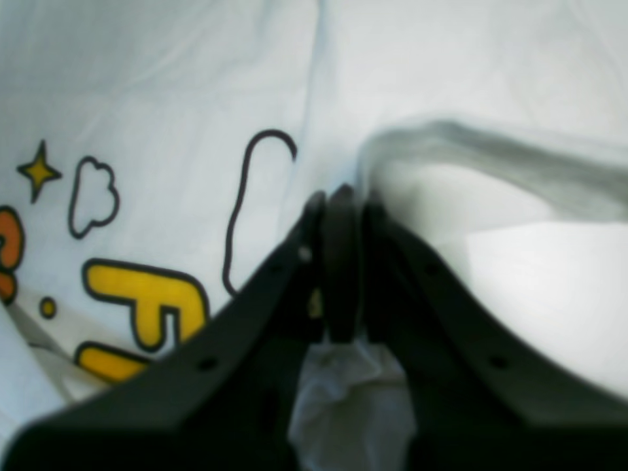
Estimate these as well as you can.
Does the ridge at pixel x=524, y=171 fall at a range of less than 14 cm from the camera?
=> Yes.
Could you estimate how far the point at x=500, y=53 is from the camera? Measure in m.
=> 0.122
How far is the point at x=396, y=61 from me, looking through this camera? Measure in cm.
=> 13.5
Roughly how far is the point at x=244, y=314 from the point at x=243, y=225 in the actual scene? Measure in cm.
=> 9.1
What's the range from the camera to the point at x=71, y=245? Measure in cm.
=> 19.4
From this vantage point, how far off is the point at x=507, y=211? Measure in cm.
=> 11.2
